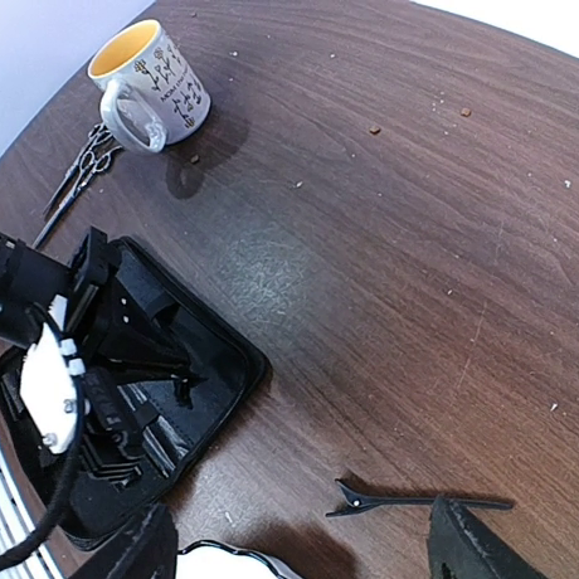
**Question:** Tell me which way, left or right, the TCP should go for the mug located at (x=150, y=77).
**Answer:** That's left.

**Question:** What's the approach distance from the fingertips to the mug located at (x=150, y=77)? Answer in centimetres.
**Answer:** That'd be 34.6 cm.

